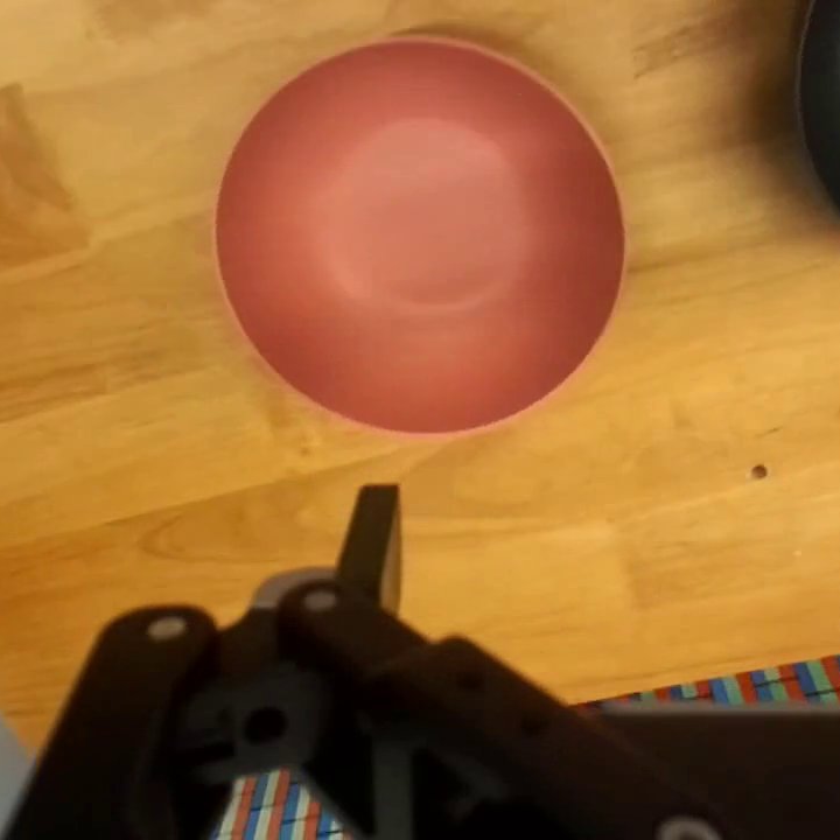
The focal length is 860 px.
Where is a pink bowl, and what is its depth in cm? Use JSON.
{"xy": [421, 233], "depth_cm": 41.6}
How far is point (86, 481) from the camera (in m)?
0.494
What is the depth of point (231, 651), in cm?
11.1
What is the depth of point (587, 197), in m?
0.386
